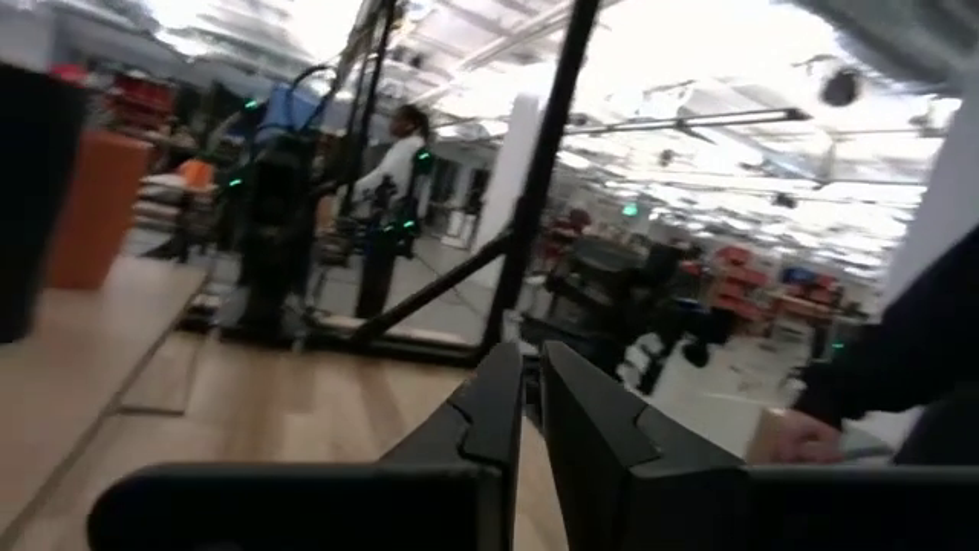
Q1. From the end effector's own viewpoint, up or down to point at the black cup?
A1. up

Q2. how far ahead of the gripper tips is the black cup along its axis
Use centimetres.
A2. 13.3 centimetres

Q3. My fingers vs the black cup: how far apart, left to right? Use centimetres.
A3. 21.0 centimetres left

